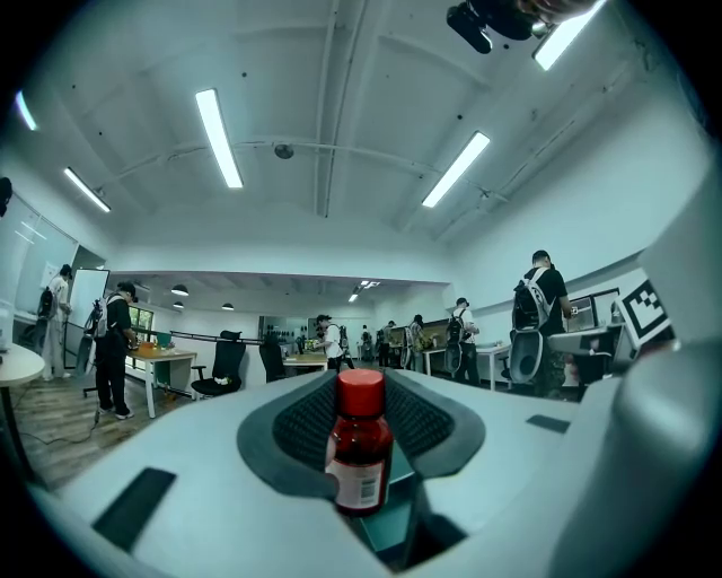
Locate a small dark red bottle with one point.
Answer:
[361, 450]

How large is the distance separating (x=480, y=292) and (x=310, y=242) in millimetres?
3329

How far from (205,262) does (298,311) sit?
10.298 ft

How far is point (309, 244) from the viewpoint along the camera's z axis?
9.735ft

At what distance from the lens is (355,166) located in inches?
88.02

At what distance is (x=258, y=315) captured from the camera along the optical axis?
5089 mm

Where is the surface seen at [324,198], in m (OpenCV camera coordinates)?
(-0.633, -1.583, 2.747)

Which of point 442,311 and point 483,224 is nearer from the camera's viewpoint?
point 483,224

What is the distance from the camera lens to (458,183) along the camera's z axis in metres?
2.302

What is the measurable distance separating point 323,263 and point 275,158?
1860 millimetres

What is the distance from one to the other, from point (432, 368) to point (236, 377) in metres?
4.550

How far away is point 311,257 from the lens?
9.557 feet

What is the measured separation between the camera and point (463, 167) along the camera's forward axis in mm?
1543

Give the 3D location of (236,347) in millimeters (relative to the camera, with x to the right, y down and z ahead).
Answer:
(-1767, 838, 2044)

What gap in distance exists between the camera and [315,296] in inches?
214.04

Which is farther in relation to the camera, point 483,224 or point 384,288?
point 384,288

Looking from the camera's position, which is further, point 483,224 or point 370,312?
point 370,312

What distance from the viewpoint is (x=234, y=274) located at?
2.613 m
